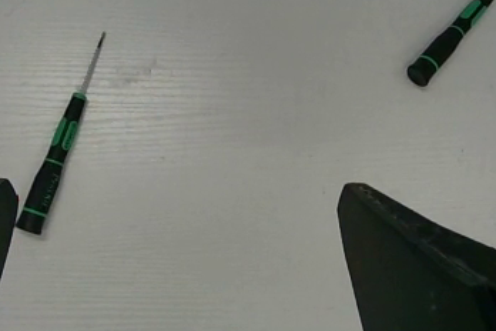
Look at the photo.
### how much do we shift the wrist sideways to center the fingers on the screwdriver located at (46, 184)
left 9.3 cm

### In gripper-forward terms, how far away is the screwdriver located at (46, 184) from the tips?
approx. 12.0 cm

